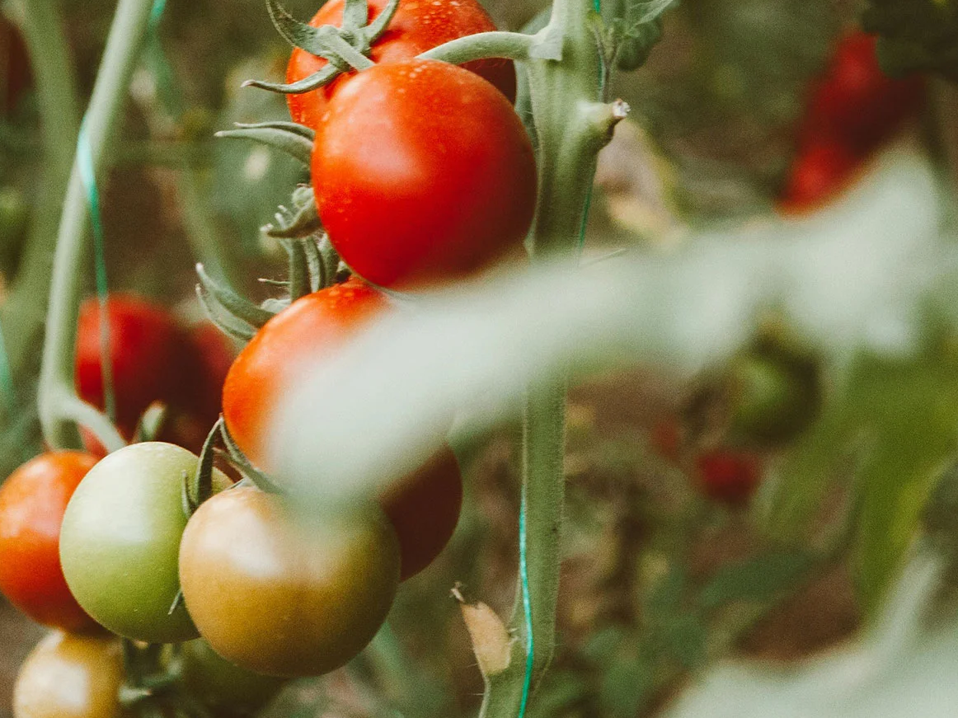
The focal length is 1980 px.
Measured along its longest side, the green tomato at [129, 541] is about 1.5 inches.
